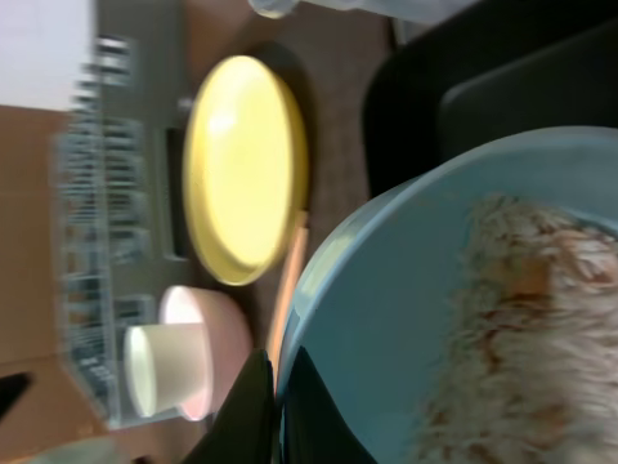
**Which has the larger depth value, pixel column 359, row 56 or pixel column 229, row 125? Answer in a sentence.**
My answer is pixel column 229, row 125.

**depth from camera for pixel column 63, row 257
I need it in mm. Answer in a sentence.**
Its depth is about 790 mm.

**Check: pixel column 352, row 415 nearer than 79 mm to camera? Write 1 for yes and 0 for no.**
0

